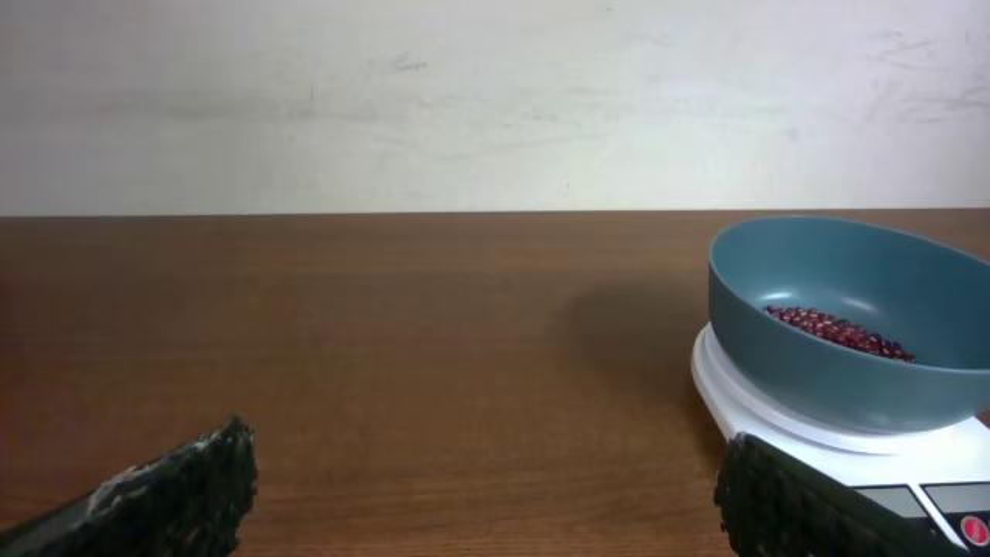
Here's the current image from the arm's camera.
Q1. How far are you from the bowl @ x=891, y=280? Measure from the fingertips. Round it.
A1. About 37 cm straight-line.

Q2. How far in front of the end effector tip, along its axis, is the scale @ x=919, y=472? Round it.
A2. The scale @ x=919, y=472 is 13 cm ahead.

Q3. Which way and how far, horizontally and vertically, to line the fingers up with the scale @ x=919, y=472? Round it.
A3. It needs 23 cm right and 14 cm down.

